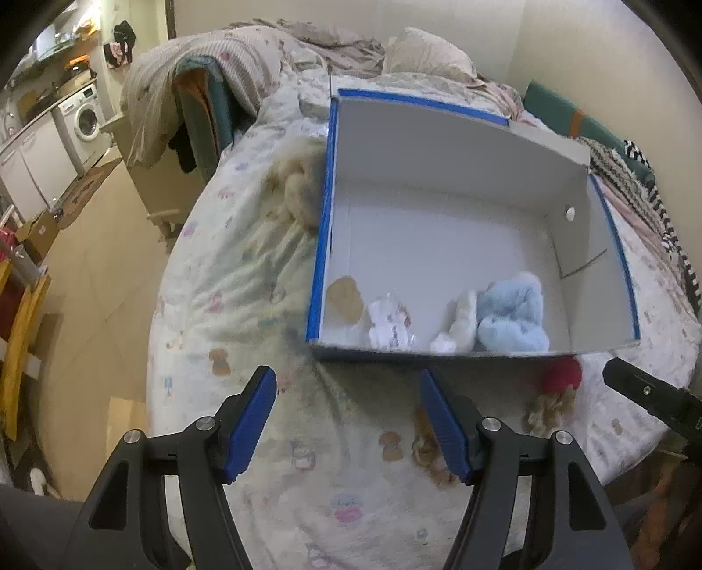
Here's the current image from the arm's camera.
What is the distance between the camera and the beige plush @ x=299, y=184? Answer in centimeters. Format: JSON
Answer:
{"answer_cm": 29.0}
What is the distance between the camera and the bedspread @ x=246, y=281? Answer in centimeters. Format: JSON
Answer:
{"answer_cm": 27.9}
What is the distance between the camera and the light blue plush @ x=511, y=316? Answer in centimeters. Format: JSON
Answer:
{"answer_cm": 22.4}
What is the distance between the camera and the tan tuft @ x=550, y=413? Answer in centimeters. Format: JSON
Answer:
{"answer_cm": 20.6}
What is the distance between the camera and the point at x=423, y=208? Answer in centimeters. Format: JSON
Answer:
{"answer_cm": 31.2}
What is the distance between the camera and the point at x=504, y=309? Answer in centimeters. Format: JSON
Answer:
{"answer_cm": 22.9}
